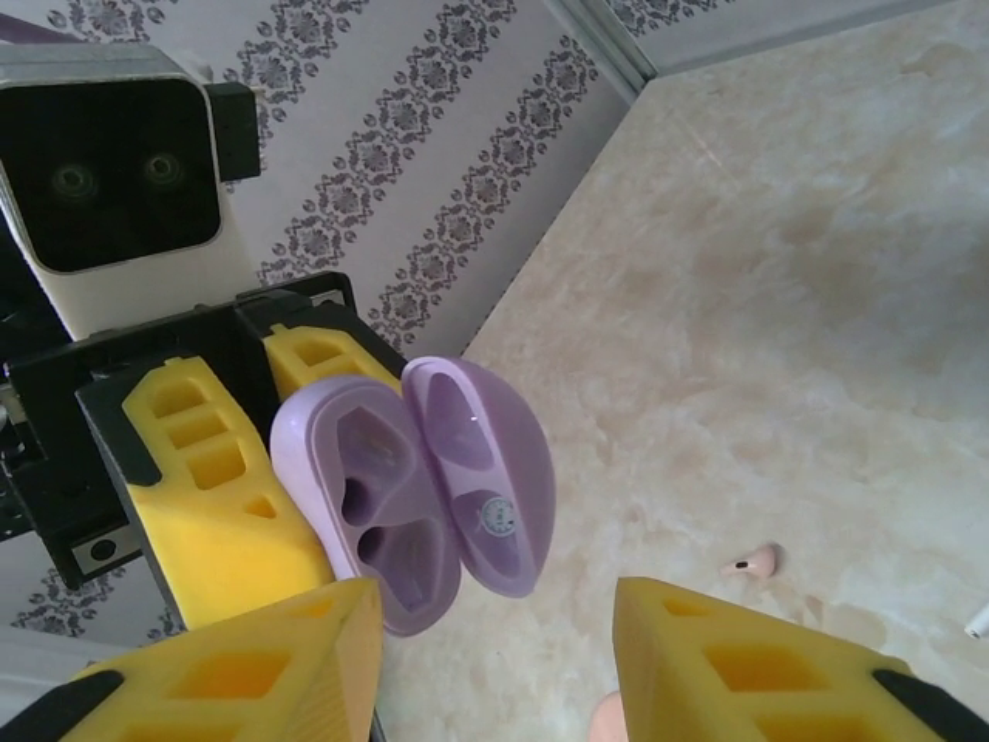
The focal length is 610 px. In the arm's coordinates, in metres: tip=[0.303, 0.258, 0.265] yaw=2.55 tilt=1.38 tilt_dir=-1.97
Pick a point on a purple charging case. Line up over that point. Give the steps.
Purple charging case: at (410, 495)
Going straight down, the gripper lands: below the picture
Offset right in the picture ≈ -0.010 m
Offset up in the picture ≈ 0.020 m
Picture right, in the arm's axes = (cos(yaw), sin(yaw)) = (cos(2.55), sin(2.55)) = (-0.830, 0.558)
Picture up, in the arm's axes = (-sin(yaw), cos(yaw)) = (-0.558, -0.830)
Move = offset right × picture right + offset up × picture up = -0.010 × (-0.830, 0.558) + 0.020 × (-0.558, -0.830) = (-0.003, -0.022) m
Target = tip + move = (0.303, 0.258) + (-0.003, -0.022) = (0.300, 0.236) m
Distance to move = √((-0.003)² + (-0.022)²) = 0.022 m
Lined up before the move (within 0.02 m)? 0.022 ≥ 0.02, so no
